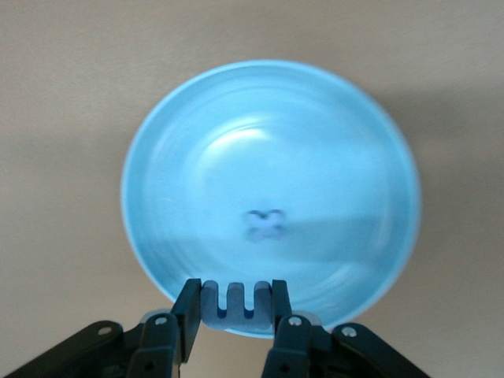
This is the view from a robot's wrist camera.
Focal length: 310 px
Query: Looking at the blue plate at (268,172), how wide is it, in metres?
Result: Roughly 0.138 metres.
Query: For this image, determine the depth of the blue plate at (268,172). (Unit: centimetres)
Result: Roughly 22.0 centimetres.
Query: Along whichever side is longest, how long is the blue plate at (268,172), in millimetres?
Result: Roughly 195 millimetres.
